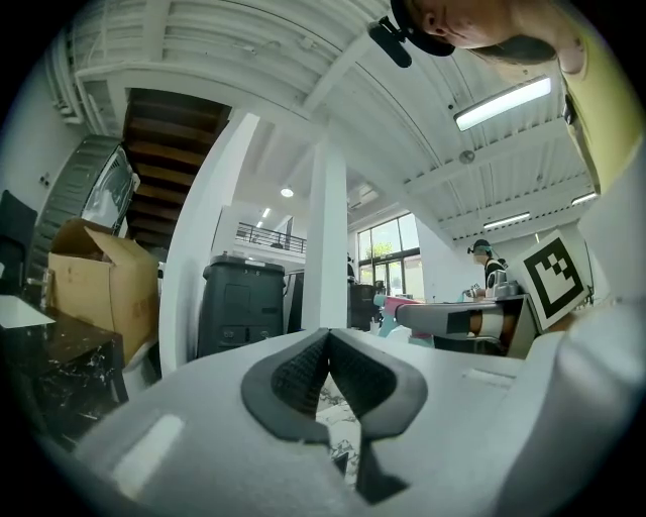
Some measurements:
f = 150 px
* **depth at the spot at pixel [377, 132] (feet):** 4.6
* **farther one between the spot at pixel [268, 128] and the spot at pixel [408, 205]:** spot at pixel [268, 128]
* **viewer distance to the spot at pixel [263, 126] (feet):** 11.5
* **the spot at pixel [263, 162] vs the spot at pixel [324, 322] farther:** spot at pixel [263, 162]
* **depth of the spot at pixel [339, 199] (feet):** 3.6
